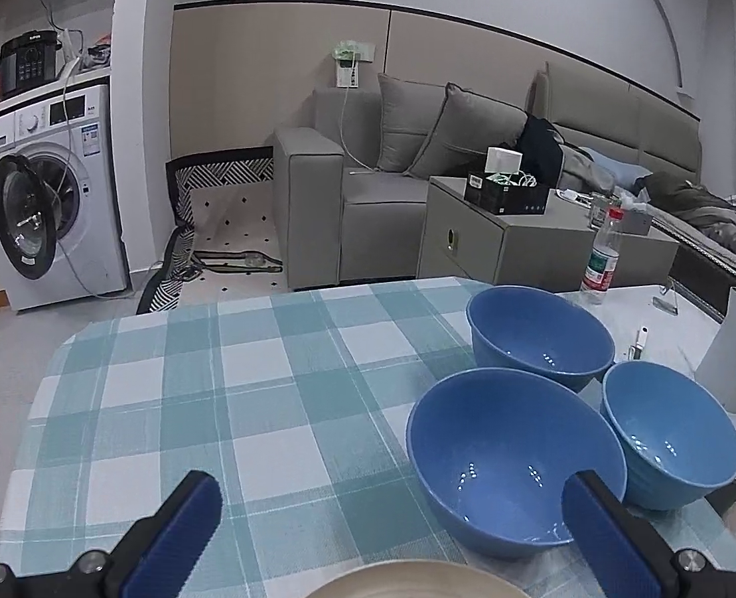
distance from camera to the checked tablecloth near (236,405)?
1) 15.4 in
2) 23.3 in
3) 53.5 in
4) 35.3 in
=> 1
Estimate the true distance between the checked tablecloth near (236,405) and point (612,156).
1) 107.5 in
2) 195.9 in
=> 1
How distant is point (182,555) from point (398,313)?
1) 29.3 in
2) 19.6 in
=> 2
